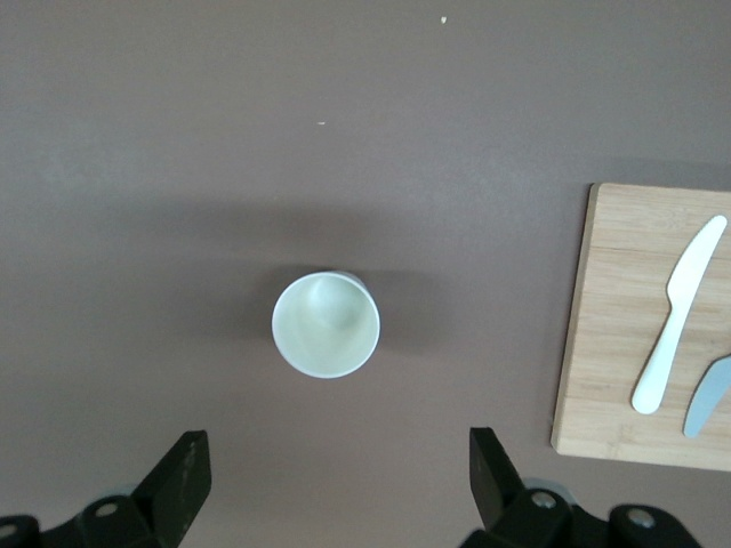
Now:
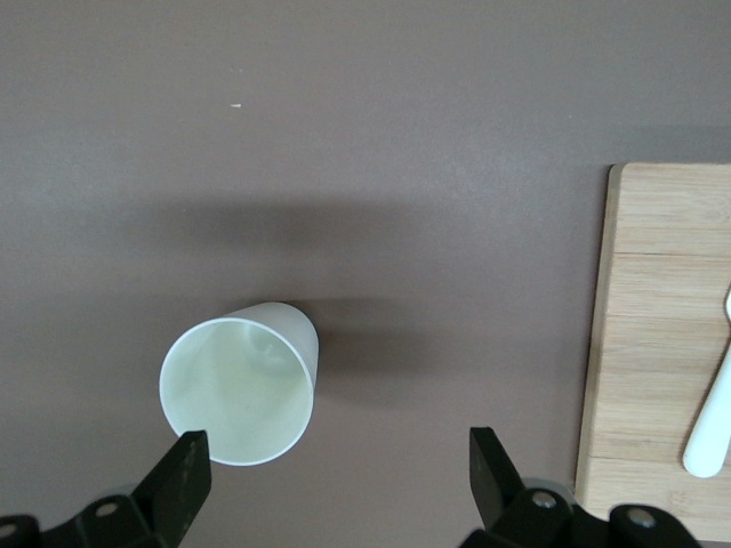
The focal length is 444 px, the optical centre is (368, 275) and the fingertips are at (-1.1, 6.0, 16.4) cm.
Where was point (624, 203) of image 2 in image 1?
[599, 211]
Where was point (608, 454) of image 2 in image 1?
[578, 395]
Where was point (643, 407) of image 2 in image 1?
[606, 360]
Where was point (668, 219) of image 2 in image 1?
[630, 225]
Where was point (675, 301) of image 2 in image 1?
[632, 284]
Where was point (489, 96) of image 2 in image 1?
[507, 128]
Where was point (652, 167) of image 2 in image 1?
[620, 187]
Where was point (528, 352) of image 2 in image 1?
[523, 317]
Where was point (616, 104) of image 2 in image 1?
[598, 139]
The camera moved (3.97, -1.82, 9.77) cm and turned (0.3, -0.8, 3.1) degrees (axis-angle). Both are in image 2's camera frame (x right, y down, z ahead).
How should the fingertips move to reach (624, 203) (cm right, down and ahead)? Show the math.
Match in image 1: (599, 211)
Lens distortion: small
Corrected for the turn = (599, 211) rotated by (-0.3, 0.8, -3.1) degrees = (603, 200)
Disparity in x = 603 - 624 = -21 px
Pixels from centre = 603 - 368 = 235 px
Depth = (focal length * move right - pixels from centre * move ahead) / disparity = (444 * 3.97 - 235 * 9.77) / (-21) = (1762.68 - 2295.95) / (-21) = -533.27 / (-21) = 25.4 cm
Right of the camera: about 14.8 cm
Down from the camera: about -4.2 cm
From the fingertips = (right, down, depth) - fingertips = (14.8, -4.2, 25.4) - (-1.1, 6.0, 16.4) = (15.9, -10.2, 9.0) cm
Between the fingers? no
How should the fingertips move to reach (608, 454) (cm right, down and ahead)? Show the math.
Match in image 1: (578, 395)
Lens distortion: small
Corrected for the turn = (578, 395) rotated by (-0.3, 0.8, -3.1) degrees = (592, 387)
Disparity in y = 387 - 454 = -67 px
Pixels from centre = 387 - 275 = 112 px
Depth = (focal length * move down - pixels from centre * move ahead) / disparity = (444 * (-1.82) - 112 * 9.77) / (-67) = (-808.08 - 1094.24) / (-67) = -1902.32 / (-67) = 28.4 cm
Right of the camera: about 15.6 cm
Down from the camera: about 11.6 cm
From the fingertips = (right, down, depth) - fingertips = (15.6, 11.6, 28.4) - (-1.1, 6.0, 16.4) = (16.7, 5.6, 12.0) cm
Between the fingers? no
